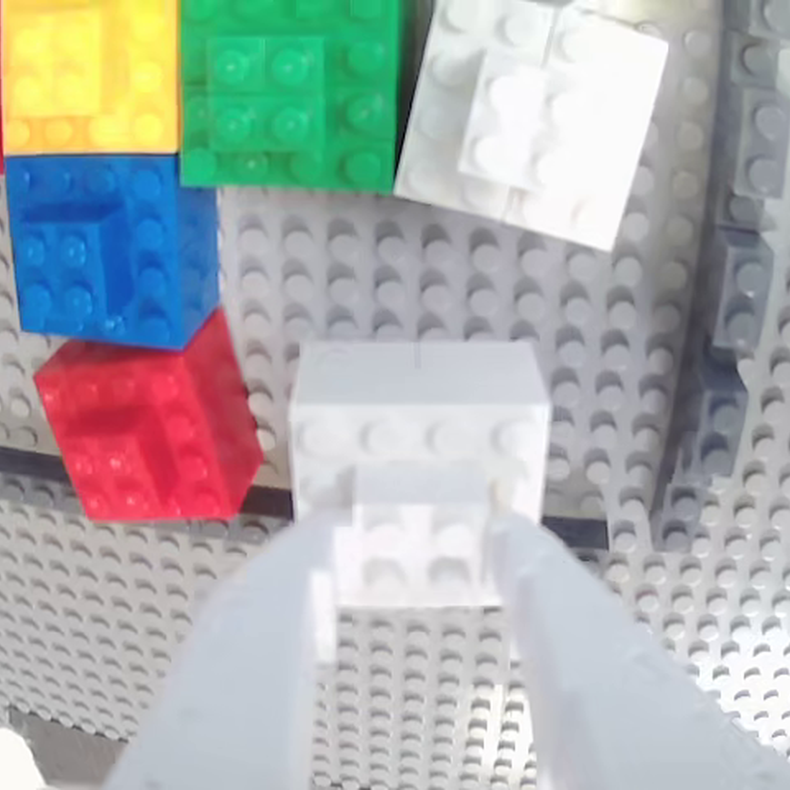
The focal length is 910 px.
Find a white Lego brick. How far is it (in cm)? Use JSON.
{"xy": [394, 420], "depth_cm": 11.4}
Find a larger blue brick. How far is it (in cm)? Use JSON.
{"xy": [112, 239], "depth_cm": 13.1}
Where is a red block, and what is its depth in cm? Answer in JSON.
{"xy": [152, 427], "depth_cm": 14.5}
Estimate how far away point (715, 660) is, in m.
0.189
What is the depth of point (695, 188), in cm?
14.0
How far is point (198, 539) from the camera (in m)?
0.191
